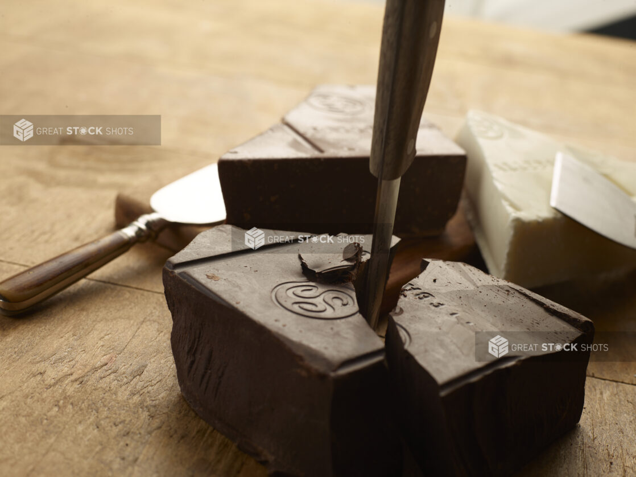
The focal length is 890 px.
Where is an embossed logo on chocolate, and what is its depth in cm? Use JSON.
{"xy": [316, 300], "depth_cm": 41.0}
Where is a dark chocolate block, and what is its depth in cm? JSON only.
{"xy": [337, 171], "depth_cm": 52.1}
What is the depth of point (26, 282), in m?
0.47
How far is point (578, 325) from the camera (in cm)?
41.8
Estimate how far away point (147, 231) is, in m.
0.52
